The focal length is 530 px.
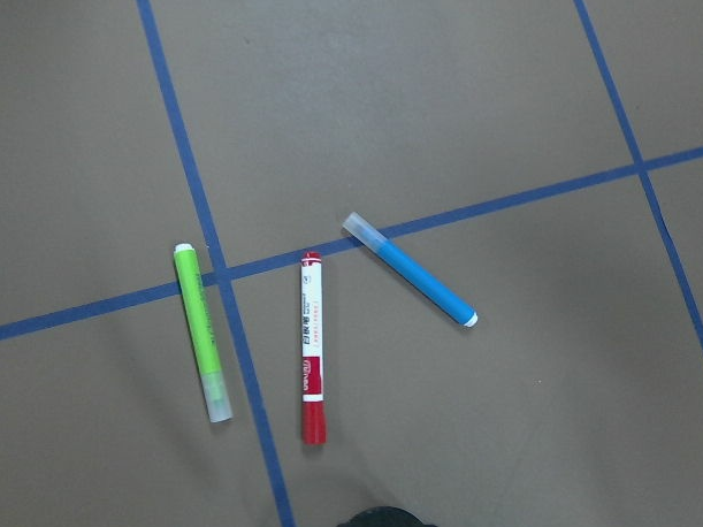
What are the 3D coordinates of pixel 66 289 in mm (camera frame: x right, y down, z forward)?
(-215, 19, 400)

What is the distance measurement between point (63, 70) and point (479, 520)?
491 mm

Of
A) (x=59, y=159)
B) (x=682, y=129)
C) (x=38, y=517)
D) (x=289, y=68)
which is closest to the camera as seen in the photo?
(x=38, y=517)

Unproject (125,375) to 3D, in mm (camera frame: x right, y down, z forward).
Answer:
(-168, 84, 397)

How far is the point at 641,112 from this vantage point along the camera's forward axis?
1.718 ft

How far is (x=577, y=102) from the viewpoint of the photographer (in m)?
0.512

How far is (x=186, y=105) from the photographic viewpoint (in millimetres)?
442

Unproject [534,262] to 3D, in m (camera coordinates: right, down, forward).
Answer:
(0.162, 0.000, 0.474)

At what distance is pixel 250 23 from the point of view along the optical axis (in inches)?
18.29

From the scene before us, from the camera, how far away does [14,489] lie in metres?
0.371

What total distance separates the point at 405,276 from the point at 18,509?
329 millimetres

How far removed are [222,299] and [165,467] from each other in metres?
0.130

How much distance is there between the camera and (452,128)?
48.2 centimetres

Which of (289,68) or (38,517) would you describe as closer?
(38,517)

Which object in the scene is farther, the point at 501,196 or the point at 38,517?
the point at 501,196

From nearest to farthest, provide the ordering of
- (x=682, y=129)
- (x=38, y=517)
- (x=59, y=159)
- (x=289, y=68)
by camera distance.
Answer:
1. (x=38, y=517)
2. (x=59, y=159)
3. (x=289, y=68)
4. (x=682, y=129)

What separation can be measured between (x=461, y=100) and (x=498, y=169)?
0.235ft

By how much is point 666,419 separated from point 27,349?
0.528 metres

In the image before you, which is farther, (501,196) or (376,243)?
(501,196)

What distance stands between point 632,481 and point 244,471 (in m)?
0.326

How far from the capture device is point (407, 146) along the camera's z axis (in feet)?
1.545

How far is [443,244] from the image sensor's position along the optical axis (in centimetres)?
46.1

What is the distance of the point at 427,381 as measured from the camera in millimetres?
437
